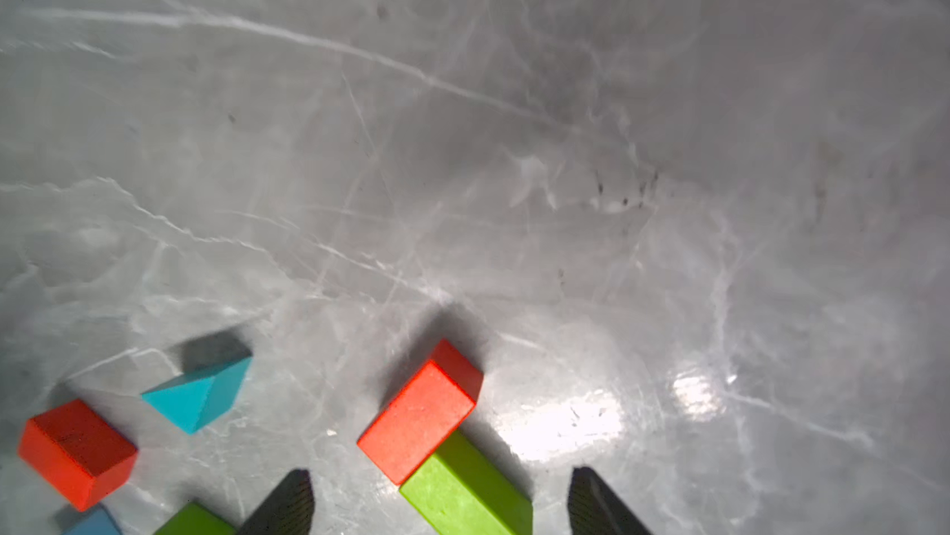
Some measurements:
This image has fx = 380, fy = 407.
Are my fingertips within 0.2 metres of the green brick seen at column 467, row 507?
yep

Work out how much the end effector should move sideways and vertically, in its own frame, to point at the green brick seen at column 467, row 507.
0.020 metres right, 0.086 metres down

